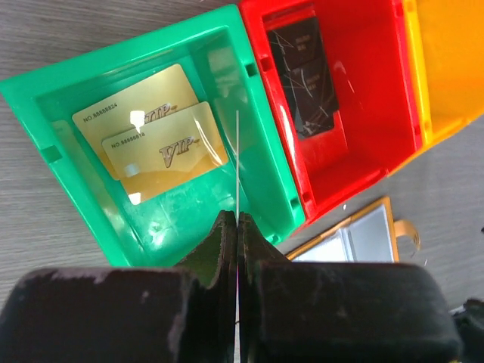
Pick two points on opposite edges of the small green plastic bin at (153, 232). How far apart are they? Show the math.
Actual size: about 11.8 cm
Opposite edges: (63, 188), (272, 118)
Size in pixels = sqrt((272 - 63)^2 + (188 - 118)^2) = 220 px
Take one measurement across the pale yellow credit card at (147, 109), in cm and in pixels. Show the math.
Actual size: about 8.5 cm
Opposite edges: (93, 148), (188, 82)
Size in pixels = sqrt((188 - 93)^2 + (148 - 82)^2) = 116 px
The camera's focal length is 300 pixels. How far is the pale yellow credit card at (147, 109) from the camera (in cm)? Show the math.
Depth = focal length * actual size / size in pixels = 300 * 8.5 / 116 = 22.0 cm
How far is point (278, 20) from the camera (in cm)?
24.7
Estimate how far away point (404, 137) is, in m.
0.24
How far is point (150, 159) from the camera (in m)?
0.23
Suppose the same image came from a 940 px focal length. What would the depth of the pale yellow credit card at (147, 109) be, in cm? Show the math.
Depth = focal length * actual size / size in pixels = 940 * 8.5 / 116 = 68.9 cm
